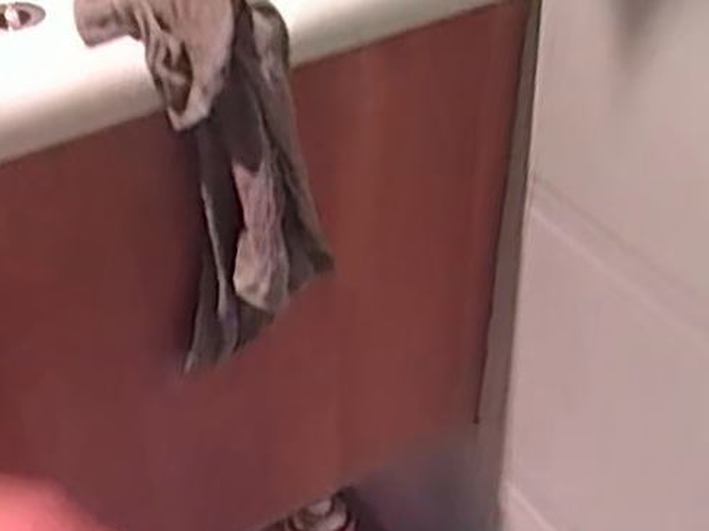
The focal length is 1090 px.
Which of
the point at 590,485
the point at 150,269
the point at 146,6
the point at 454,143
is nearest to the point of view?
the point at 146,6

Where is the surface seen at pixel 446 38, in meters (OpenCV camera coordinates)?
(0.057, -0.141, 0.683)

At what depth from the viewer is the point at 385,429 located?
36.44 inches

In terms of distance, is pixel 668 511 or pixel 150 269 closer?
pixel 150 269

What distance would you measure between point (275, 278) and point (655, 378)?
30.7 cm

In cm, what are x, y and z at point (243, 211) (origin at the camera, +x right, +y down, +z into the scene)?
(-6.4, -3.1, 63.2)

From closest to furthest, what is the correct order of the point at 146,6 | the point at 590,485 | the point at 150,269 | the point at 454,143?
the point at 146,6
the point at 150,269
the point at 454,143
the point at 590,485

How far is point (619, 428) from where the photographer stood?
85.1 cm

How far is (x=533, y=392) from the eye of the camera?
2.952ft

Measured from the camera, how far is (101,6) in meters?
0.591

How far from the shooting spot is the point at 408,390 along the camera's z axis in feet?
3.030

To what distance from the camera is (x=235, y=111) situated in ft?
2.015

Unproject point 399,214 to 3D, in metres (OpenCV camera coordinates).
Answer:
(0.033, -0.037, 0.805)

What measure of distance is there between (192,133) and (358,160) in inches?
6.49

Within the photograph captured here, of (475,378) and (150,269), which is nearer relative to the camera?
(150,269)

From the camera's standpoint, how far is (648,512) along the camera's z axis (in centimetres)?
86.0

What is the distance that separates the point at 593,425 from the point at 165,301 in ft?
1.225

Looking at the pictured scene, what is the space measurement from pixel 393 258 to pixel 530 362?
5.80 inches

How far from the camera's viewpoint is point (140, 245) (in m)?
0.633

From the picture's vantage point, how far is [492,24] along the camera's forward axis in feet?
2.338

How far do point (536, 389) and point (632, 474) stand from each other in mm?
98

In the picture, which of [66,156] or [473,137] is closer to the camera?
[66,156]

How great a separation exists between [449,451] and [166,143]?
0.477 meters
